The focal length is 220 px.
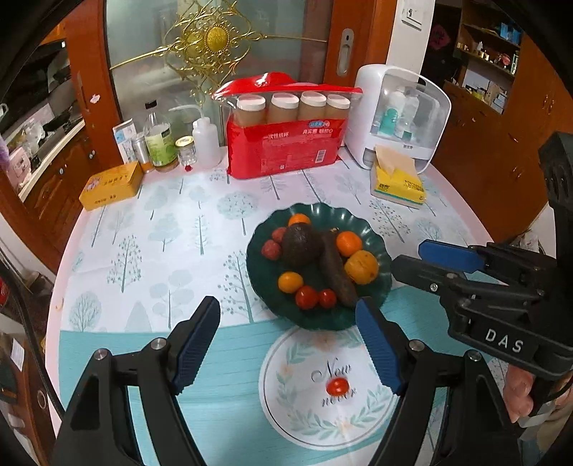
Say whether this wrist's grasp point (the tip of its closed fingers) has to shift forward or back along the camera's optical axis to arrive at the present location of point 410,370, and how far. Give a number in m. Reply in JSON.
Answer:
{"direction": "back", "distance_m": 0.069}

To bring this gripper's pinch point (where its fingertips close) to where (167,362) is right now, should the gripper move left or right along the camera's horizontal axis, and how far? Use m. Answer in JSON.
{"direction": "left", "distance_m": 0.044}

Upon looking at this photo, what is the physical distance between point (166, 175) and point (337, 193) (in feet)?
1.410

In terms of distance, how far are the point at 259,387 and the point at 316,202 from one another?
328 mm

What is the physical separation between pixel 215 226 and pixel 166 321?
195 mm

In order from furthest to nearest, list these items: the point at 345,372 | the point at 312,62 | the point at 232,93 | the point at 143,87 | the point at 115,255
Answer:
1. the point at 312,62
2. the point at 143,87
3. the point at 115,255
4. the point at 232,93
5. the point at 345,372

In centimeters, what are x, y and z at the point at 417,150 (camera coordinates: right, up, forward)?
(34.7, 24.4, 46.9)

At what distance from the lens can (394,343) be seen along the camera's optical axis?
0.074m

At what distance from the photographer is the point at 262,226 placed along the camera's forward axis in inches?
14.64

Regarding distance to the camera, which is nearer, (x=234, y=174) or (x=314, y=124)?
(x=314, y=124)

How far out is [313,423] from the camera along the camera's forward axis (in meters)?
0.215

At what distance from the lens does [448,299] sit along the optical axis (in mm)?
84

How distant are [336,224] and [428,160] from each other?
39.6 cm

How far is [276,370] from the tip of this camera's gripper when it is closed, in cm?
18.6

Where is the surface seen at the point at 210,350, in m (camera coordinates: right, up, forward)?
(-0.104, -0.148, 0.267)

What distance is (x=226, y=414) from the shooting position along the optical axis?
0.705ft

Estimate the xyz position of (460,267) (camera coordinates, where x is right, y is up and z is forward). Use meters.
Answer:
(0.134, -0.019, 0.128)

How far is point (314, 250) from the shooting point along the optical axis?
325mm

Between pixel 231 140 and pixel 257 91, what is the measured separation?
0.359ft

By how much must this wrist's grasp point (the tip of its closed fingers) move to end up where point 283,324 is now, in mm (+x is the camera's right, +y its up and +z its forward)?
(-2, -81, 169)

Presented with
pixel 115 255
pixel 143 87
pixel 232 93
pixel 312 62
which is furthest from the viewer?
pixel 312 62

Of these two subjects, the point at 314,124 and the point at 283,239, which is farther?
the point at 314,124

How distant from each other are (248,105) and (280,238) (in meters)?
0.245

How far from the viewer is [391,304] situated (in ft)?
1.061

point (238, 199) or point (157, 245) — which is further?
point (238, 199)

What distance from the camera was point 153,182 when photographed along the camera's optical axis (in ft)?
1.553

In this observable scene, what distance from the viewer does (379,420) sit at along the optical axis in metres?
0.212
